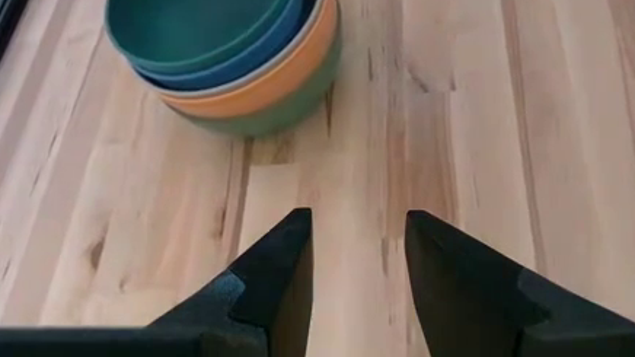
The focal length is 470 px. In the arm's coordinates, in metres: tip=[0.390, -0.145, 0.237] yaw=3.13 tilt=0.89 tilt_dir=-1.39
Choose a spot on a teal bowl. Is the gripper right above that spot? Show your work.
Teal bowl: pixel (255, 124)
Where the gripper would land: (419, 351)
Error right in the image ≈ -0.109 m
Error up in the image ≈ 0.164 m
Image right, in the arm's axes = (cos(yaw), sin(yaw)) = (cos(3.13), sin(3.13)) = (-1.000, 0.012)
Image up, in the arm's axes = (-sin(yaw), cos(yaw)) = (-0.012, -1.000)
Move = error right * image right + error up * image up = -0.109 * (-1.000, 0.012) + 0.164 * (-0.012, -1.000) = (0.107, -0.165) m
New position = tip + move = (0.390, -0.145) + (0.107, -0.165) = (0.497, -0.310) m
Length of the move = sqrt(0.107^2 + (-0.165)^2) = 0.197 m
Lined up (within 0.02 m)? 0.197 >= 0.02, so no
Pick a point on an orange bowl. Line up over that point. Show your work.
Orange bowl: pixel (278, 83)
Where the gripper would land: (419, 351)
Error right in the image ≈ -0.077 m
Error up in the image ≈ 0.169 m
Image right, in the arm's axes = (cos(yaw), sin(yaw)) = (cos(3.13), sin(3.13)) = (-1.000, 0.012)
Image up, in the arm's axes = (-sin(yaw), cos(yaw)) = (-0.012, -1.000)
Move = error right * image right + error up * image up = -0.077 * (-1.000, 0.012) + 0.169 * (-0.012, -1.000) = (0.075, -0.170) m
New position = tip + move = (0.390, -0.145) + (0.075, -0.170) = (0.465, -0.315) m
Length of the move = sqrt(0.075^2 + (-0.170)^2) = 0.186 m
Lined up before moving (within 0.02 m)? 0.186 >= 0.02, so no
